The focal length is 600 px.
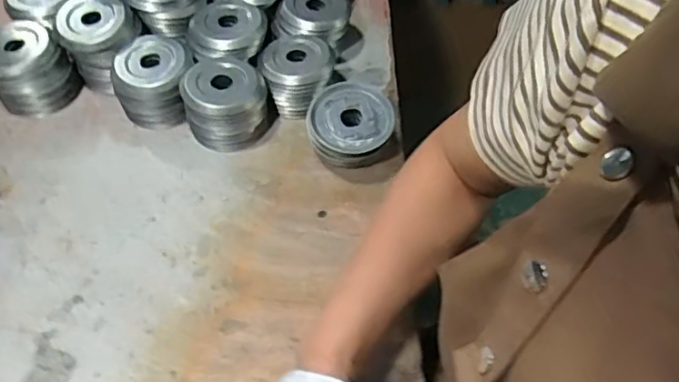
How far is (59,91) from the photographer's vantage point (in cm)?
70.5

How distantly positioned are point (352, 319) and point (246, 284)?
0.16 m

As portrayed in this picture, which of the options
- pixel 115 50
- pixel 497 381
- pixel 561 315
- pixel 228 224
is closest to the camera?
pixel 561 315

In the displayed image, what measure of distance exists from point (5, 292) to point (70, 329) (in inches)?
3.03

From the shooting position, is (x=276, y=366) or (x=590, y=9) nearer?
(x=590, y=9)

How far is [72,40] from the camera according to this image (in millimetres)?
677

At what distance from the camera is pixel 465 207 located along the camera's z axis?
0.47 metres

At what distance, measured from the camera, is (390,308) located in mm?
447

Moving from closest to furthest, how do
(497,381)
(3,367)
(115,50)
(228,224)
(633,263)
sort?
1. (633,263)
2. (497,381)
3. (3,367)
4. (228,224)
5. (115,50)

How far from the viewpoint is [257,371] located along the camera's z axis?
1.669 feet

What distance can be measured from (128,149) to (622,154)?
1.782ft

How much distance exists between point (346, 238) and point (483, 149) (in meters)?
0.27

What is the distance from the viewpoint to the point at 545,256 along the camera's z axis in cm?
28.0

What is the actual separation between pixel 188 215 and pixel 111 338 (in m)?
0.14

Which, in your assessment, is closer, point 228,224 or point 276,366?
point 276,366

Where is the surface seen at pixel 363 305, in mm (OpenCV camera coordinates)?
(18, 84, 442)

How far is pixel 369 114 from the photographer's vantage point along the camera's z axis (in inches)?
25.08

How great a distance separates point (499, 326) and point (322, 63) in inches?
17.18

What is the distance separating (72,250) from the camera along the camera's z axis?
585 millimetres

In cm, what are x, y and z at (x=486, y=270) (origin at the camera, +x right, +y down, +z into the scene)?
(8.2, 4.4, 33.7)

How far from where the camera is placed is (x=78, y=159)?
65.7 centimetres

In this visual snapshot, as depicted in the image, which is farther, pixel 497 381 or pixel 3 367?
pixel 3 367

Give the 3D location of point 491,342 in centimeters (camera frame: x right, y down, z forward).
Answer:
(8.1, 8.1, 32.2)
